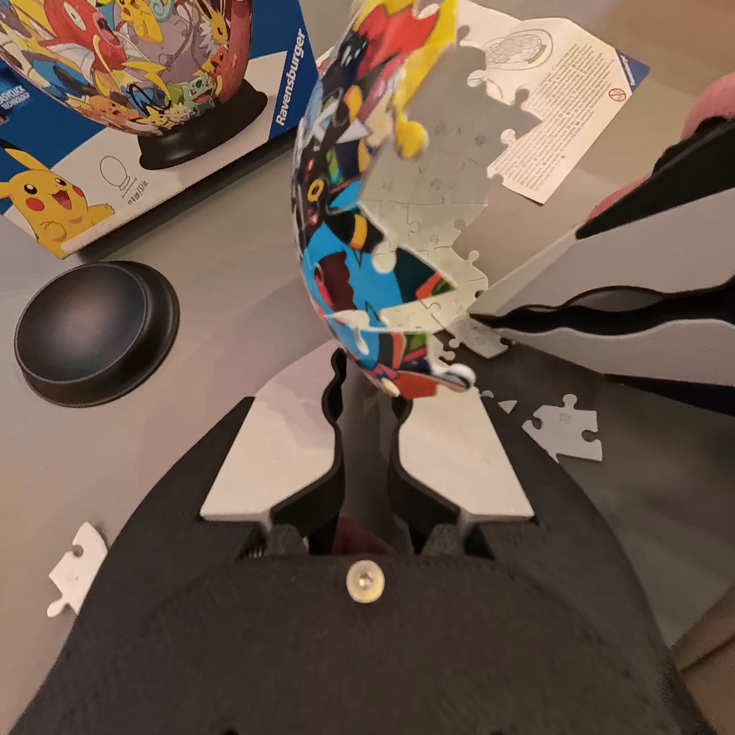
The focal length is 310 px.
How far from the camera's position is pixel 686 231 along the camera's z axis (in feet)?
0.274

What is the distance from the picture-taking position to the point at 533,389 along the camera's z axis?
0.155 meters

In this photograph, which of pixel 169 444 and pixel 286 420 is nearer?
pixel 286 420

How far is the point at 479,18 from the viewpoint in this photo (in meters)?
0.245

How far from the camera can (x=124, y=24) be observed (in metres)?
0.140

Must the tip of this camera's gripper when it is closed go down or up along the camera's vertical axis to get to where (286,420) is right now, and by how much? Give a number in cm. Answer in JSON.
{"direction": "down", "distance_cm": 2.5}

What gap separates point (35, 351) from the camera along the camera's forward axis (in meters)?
0.162

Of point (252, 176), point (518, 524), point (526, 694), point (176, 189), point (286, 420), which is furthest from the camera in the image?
point (252, 176)

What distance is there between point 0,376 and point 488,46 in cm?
39.3

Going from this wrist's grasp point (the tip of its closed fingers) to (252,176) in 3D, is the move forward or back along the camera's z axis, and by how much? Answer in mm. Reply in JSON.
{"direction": "forward", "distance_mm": 67}

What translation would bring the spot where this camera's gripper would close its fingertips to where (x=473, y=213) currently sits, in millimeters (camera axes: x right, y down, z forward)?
(52, -66, 10)

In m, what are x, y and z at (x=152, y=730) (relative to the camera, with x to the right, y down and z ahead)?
(-0.025, 0.043, 0.036)

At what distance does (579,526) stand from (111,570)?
3.40 inches

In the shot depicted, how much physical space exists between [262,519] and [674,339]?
0.132 meters

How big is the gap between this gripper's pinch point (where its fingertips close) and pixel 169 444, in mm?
113

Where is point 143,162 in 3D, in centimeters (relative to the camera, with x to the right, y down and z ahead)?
(-12.5, -11.5, 17.3)

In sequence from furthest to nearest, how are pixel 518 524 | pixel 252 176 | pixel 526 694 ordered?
pixel 252 176 > pixel 518 524 > pixel 526 694

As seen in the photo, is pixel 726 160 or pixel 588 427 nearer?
pixel 726 160

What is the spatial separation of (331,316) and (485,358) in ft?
0.370

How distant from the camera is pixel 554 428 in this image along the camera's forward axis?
14.8 cm

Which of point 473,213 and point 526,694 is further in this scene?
point 473,213

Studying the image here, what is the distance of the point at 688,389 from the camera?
0.106 m

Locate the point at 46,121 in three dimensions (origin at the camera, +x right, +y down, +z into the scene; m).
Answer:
(-0.151, -0.115, 0.145)

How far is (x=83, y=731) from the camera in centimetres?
3.6

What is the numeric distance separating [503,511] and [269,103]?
0.798 ft

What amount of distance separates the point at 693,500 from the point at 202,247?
287mm

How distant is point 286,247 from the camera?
0.190m
